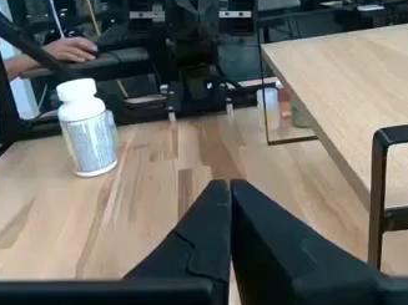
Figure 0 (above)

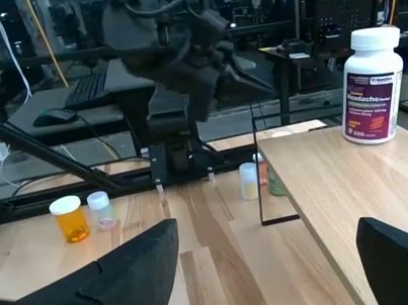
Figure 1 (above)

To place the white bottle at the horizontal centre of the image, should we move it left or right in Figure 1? left
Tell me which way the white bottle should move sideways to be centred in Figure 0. right
